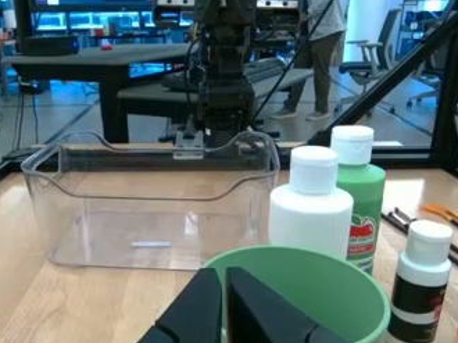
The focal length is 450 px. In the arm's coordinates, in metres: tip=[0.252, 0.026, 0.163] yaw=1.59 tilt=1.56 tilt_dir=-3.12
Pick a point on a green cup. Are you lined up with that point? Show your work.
Green cup: at (336, 295)
Where the gripper would land if it went straight down: below the image
Error right in the image ~ 0.066 m
Error up in the image ~ 0.097 m
Image right, in the arm's axes = (cos(yaw), sin(yaw)) = (cos(1.59), sin(1.59)) = (-0.019, 1.000)
Image up, in the arm's axes = (-sin(yaw), cos(yaw)) = (-1.000, -0.019)
Move = error right * image right + error up * image up = 0.066 * (-0.019, 1.000) + 0.097 * (-1.000, -0.019) = (-0.098, 0.064) m
New position = tip + move = (0.252, 0.026) + (-0.098, 0.064) = (0.154, 0.090) m
Distance to move = sqrt((-0.098)**2 + 0.064**2) = 0.117 m
Lined up (within 0.02 m)? 0.117 >= 0.02, so no
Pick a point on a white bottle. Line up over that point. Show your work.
White bottle: at (312, 206)
Where the gripper would land if it went straight down: below the image
Error right in the image ~ 0.067 m
Error up in the image ~ 0.148 m
Image right, in the arm's axes = (cos(yaw), sin(yaw)) = (cos(1.59), sin(1.59)) = (-0.019, 1.000)
Image up, in the arm's axes = (-sin(yaw), cos(yaw)) = (-1.000, -0.019)
Move = error right * image right + error up * image up = 0.067 * (-0.019, 1.000) + 0.148 * (-1.000, -0.019) = (-0.149, 0.064) m
New position = tip + move = (0.252, 0.026) + (-0.149, 0.064) = (0.103, 0.090) m
Distance to move = sqrt((-0.149)**2 + 0.064**2) = 0.162 m
Already lined up (within 0.02 m)? 0.162 >= 0.02, so no
